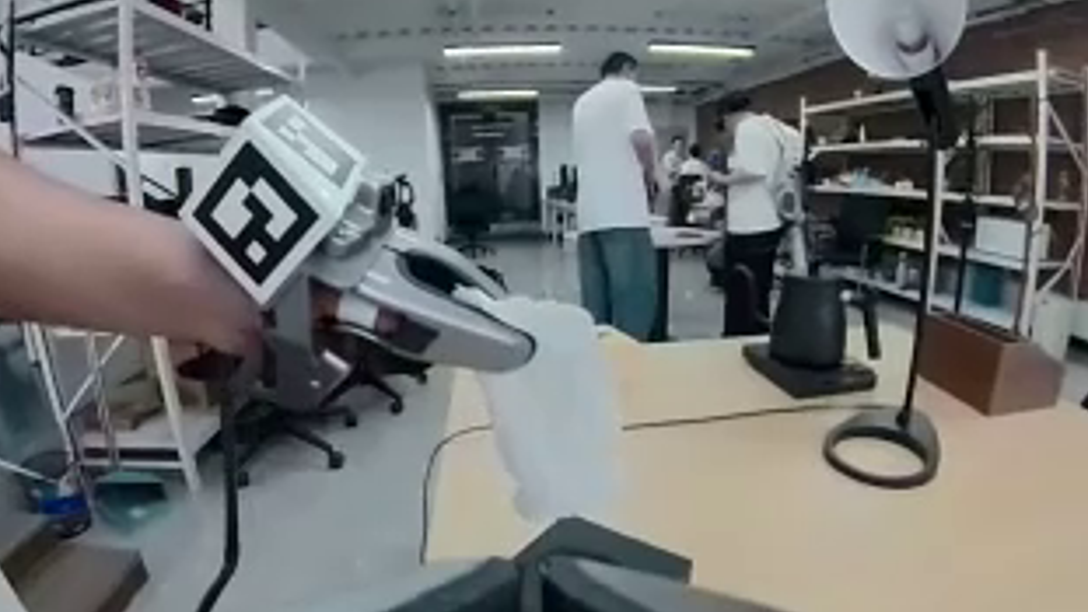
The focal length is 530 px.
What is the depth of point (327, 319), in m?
0.272
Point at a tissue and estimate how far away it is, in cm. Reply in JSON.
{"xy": [554, 417], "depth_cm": 31.1}
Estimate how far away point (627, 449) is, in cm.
66.0
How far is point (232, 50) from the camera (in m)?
2.245
